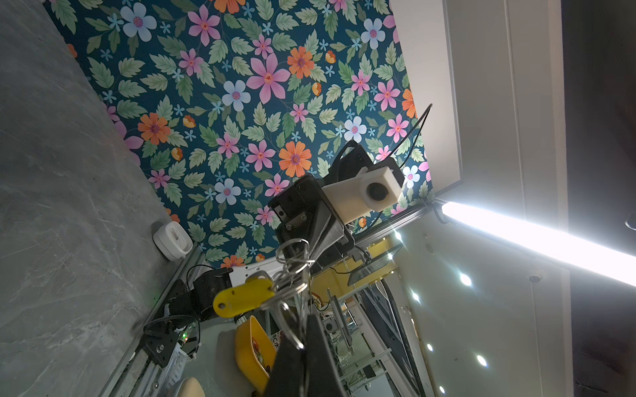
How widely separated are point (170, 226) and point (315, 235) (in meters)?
0.53

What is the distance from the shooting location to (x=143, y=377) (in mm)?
372

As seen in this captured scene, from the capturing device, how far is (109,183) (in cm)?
49.6

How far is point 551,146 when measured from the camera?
1511 mm

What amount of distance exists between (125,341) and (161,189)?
0.47 metres

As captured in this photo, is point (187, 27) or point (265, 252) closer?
point (187, 27)

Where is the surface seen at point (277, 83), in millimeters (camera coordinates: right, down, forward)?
(-91, -362, 730)

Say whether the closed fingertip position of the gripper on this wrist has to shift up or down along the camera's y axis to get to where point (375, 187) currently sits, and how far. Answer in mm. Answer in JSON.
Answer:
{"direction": "up", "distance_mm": 63}

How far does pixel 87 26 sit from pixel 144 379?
82.5 cm

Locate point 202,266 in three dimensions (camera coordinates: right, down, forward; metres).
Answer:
(-0.346, 0.208, 0.749)

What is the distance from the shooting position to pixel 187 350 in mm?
489

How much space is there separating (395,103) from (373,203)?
2.423ft

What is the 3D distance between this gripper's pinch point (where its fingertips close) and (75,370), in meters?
0.39

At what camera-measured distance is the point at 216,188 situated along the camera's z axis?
30.08 inches

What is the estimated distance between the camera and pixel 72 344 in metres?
0.30

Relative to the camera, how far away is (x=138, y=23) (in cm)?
62.3

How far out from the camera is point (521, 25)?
138.5cm

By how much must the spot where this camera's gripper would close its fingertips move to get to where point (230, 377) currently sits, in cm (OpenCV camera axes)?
(-20.7, 41.1, 52.7)

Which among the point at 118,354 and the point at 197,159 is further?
the point at 197,159

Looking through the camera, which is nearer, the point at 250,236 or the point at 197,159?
the point at 197,159

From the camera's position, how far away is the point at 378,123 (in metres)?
0.83

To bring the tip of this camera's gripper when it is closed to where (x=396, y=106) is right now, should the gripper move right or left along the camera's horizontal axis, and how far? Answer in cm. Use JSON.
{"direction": "right", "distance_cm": 34.1}

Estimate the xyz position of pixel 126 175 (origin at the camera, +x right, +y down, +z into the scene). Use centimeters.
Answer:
(-45.5, -6.0, 56.7)

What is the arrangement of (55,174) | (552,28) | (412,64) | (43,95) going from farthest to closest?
1. (552,28)
2. (412,64)
3. (43,95)
4. (55,174)

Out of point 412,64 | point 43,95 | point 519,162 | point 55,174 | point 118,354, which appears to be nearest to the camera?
point 118,354

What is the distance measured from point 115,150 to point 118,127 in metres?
0.15

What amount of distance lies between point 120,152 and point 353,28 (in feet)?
2.59
